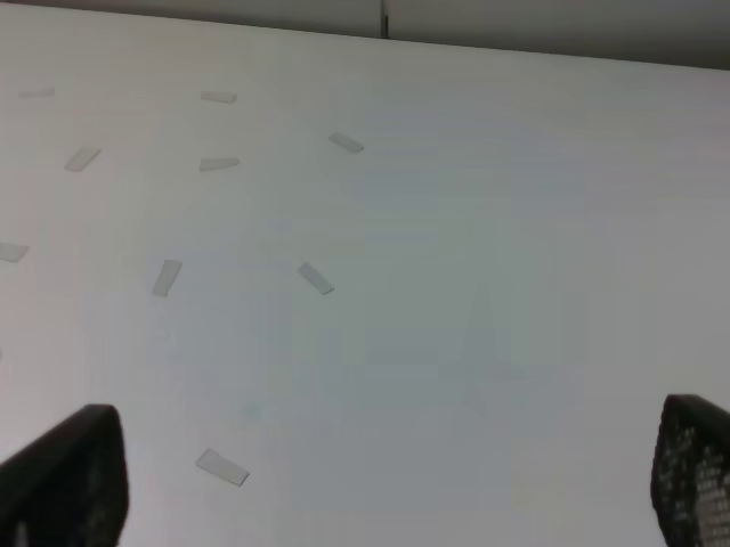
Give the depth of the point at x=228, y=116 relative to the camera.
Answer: Its depth is about 60.2 cm.
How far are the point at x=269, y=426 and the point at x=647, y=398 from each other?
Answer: Just about 22.8 cm.
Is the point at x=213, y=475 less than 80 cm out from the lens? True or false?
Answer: True
